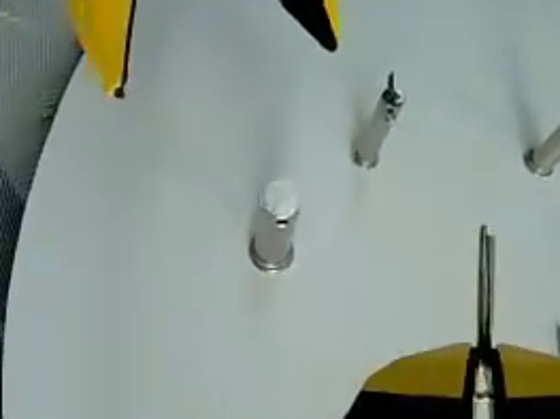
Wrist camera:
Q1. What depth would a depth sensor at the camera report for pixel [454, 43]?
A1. About 36.6 centimetres

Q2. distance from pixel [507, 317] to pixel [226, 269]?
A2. About 17.2 centimetres

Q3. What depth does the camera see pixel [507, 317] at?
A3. About 25.1 centimetres

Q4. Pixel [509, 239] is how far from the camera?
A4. About 27.7 centimetres

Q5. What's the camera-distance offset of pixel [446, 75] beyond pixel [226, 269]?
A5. About 9.2 centimetres

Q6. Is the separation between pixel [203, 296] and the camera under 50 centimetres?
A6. Yep

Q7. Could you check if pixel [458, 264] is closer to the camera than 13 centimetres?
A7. Nope

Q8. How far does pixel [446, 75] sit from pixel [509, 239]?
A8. About 15.2 centimetres

